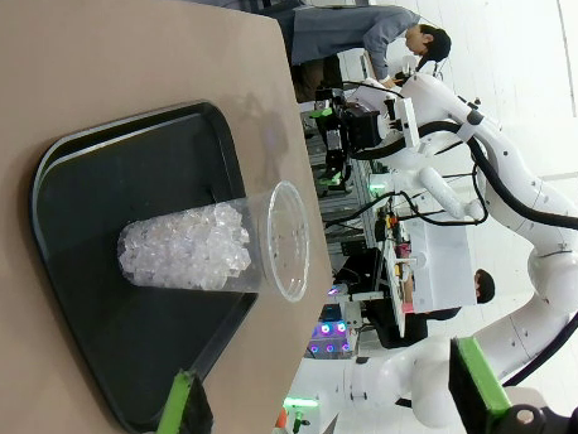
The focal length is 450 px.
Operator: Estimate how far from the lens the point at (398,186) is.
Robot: 2.614 m
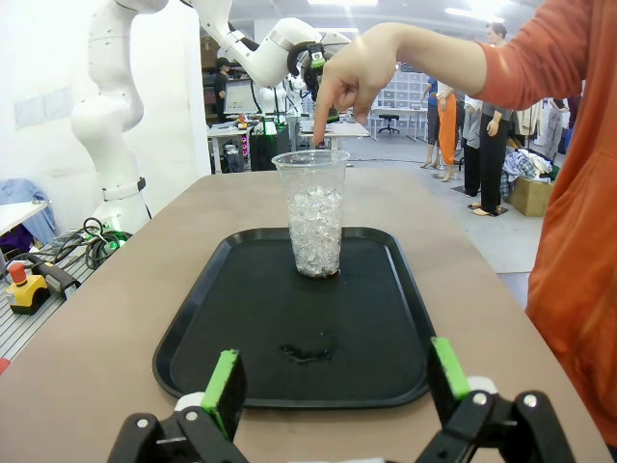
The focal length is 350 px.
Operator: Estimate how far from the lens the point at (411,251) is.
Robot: 0.460 m
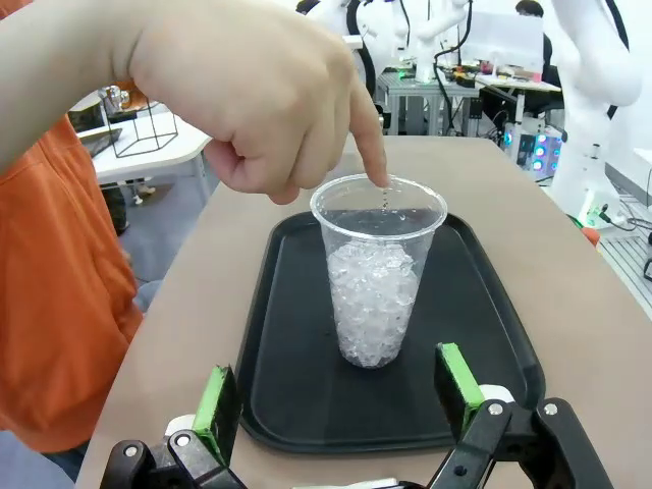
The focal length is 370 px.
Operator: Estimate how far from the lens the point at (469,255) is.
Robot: 0.451 m
